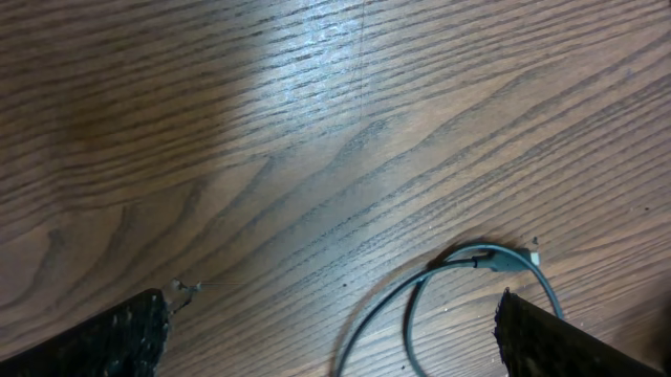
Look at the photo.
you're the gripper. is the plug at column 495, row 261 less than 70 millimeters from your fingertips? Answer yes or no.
no
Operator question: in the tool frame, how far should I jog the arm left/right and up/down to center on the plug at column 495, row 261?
right 93 millimeters, down 53 millimeters
